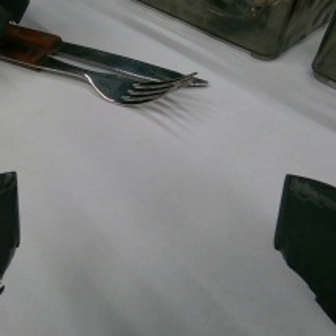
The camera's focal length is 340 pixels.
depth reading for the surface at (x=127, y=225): 150mm
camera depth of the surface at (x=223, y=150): 179mm
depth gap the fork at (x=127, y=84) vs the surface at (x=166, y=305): 76mm
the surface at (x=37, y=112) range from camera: 193mm
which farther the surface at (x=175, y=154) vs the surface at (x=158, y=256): the surface at (x=175, y=154)
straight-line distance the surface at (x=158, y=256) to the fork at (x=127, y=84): 110mm
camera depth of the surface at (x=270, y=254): 145mm
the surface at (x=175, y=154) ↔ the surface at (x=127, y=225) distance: 47mm
